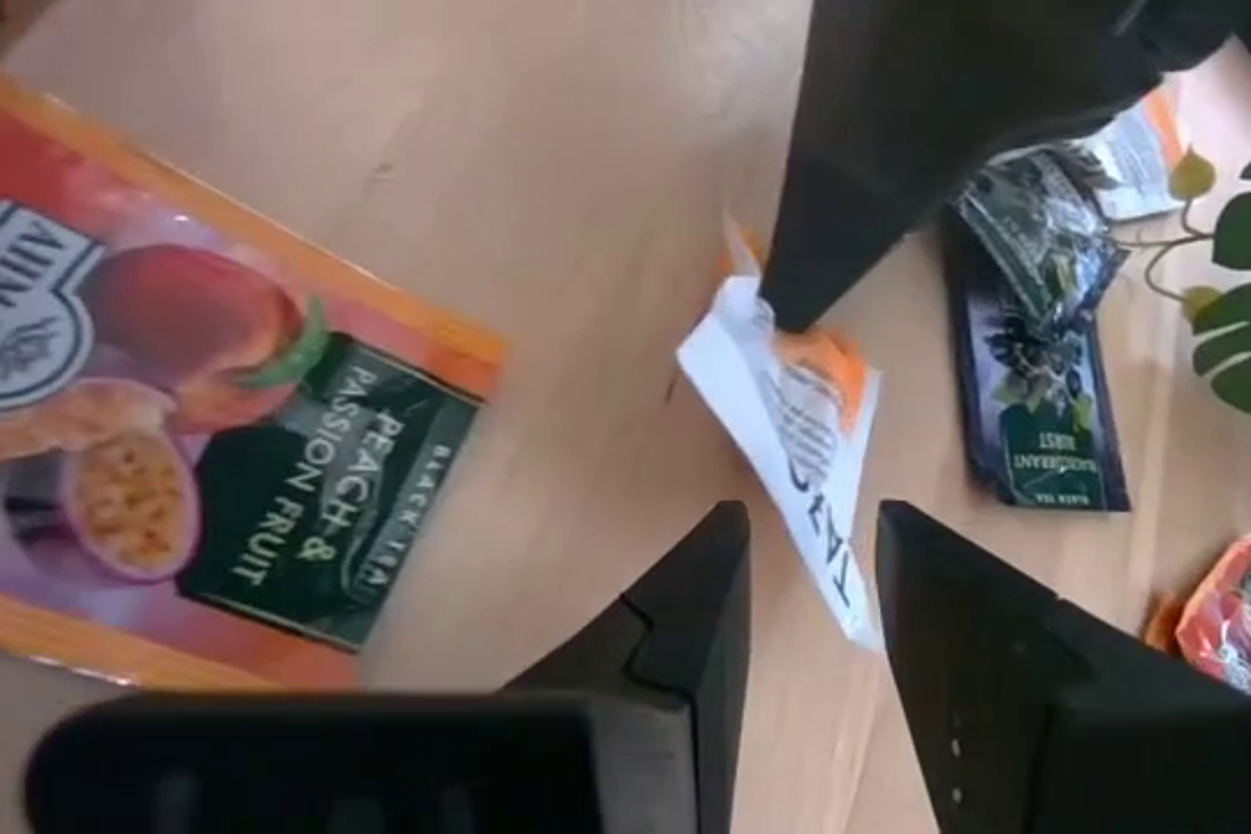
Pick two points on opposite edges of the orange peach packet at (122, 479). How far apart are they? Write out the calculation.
True size ≈ 6.5 cm
Opposite edges: (38, 658), (251, 211)
Apparent size = √((251 − 38)² + (658 − 211)²) = 495 px
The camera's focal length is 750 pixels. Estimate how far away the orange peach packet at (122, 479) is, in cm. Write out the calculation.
Depth = focal length × true size / apparent size = 750 × 6.5 / 495 = 9.8 cm
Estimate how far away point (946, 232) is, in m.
0.207
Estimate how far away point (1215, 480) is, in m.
0.265
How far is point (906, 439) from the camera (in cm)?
18.3
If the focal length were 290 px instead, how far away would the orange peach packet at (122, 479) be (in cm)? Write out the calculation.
Depth = focal length × true size / apparent size = 290 × 6.5 / 495 = 3.8 cm
